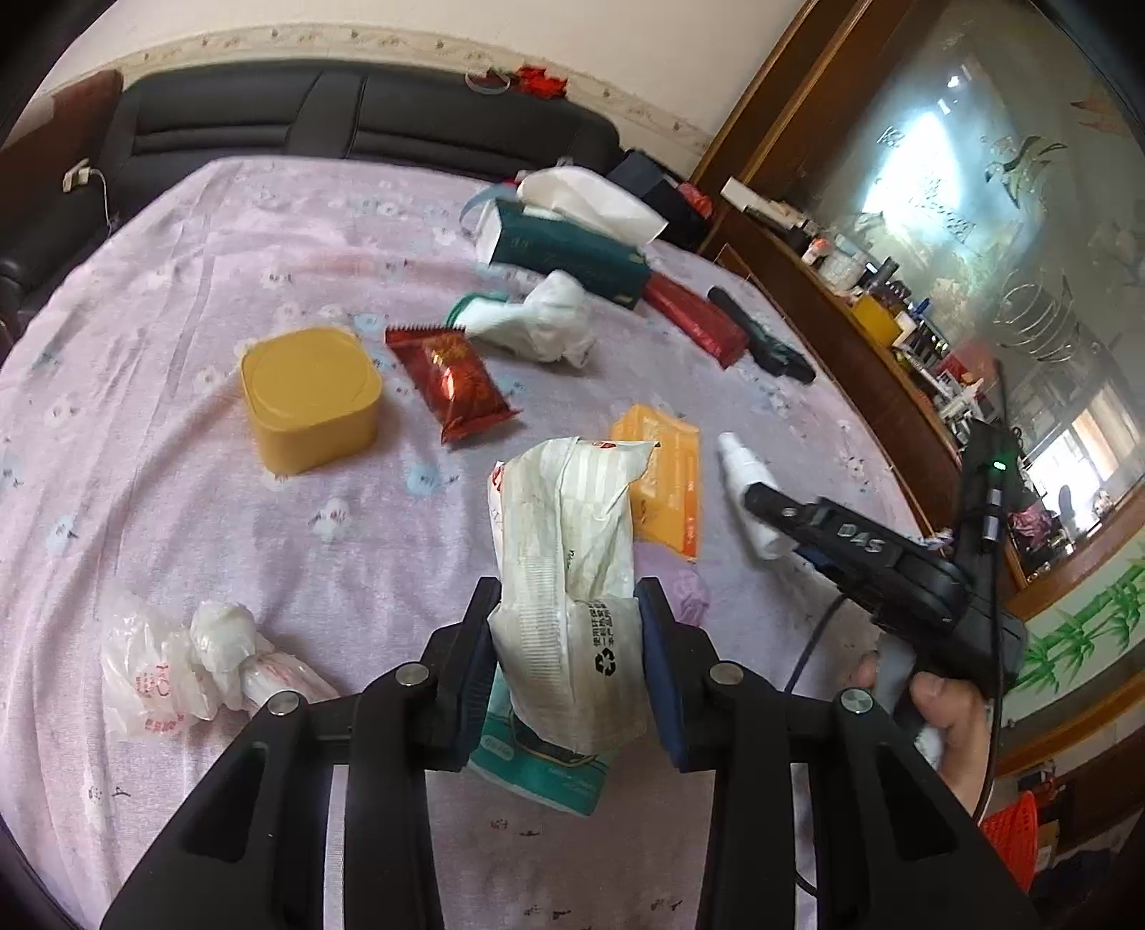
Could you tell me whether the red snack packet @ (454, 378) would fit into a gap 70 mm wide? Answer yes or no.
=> Yes.
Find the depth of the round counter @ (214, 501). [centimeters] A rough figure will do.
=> Its depth is about 15 cm.
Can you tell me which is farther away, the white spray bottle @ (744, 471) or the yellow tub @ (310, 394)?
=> Probably the white spray bottle.
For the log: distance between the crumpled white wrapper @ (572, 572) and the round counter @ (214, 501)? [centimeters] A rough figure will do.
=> Best guess: 16 cm.
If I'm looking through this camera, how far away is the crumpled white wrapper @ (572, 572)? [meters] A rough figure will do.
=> Roughly 0.10 m from the viewpoint.
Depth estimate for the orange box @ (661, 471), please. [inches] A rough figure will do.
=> 10 in, roughly.
